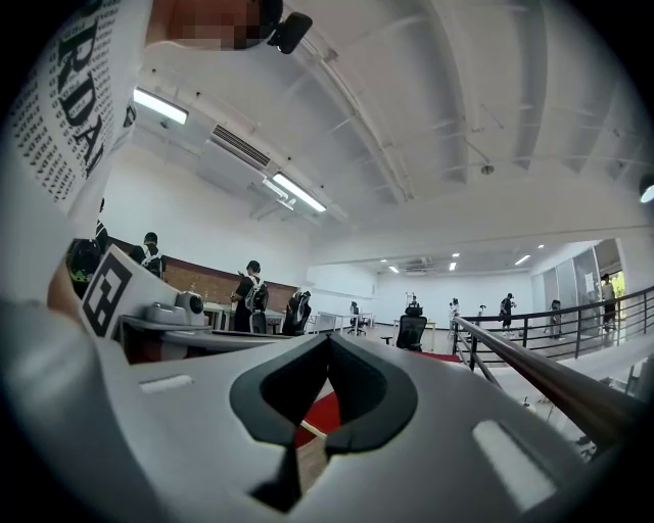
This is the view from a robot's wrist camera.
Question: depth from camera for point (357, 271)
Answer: Looking through the camera, point (357, 271) is about 562.5 cm away.

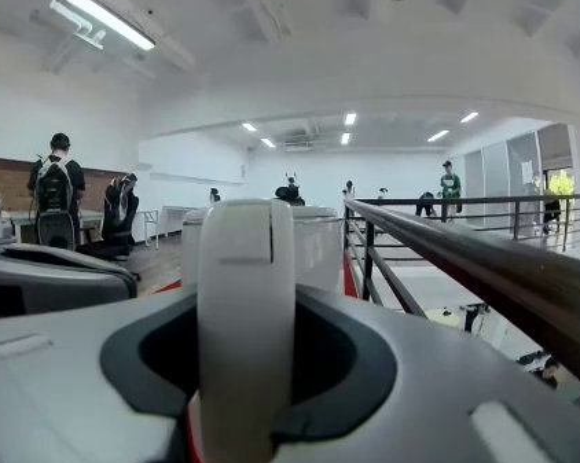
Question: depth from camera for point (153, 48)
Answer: Looking through the camera, point (153, 48) is about 172.8 cm away.

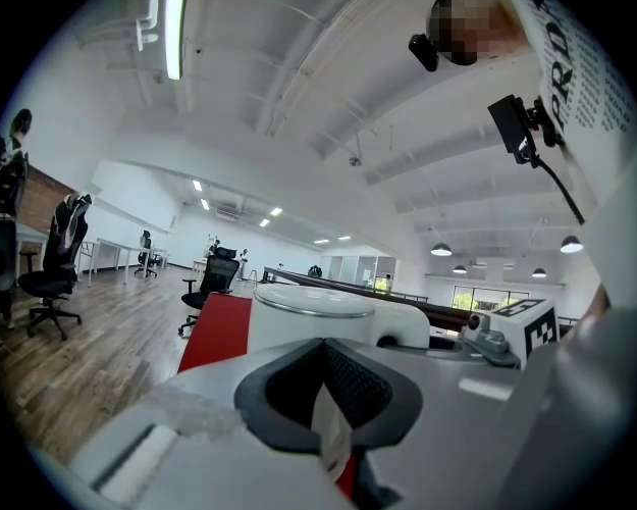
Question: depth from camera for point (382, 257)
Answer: Looking through the camera, point (382, 257) is about 499.3 cm away.

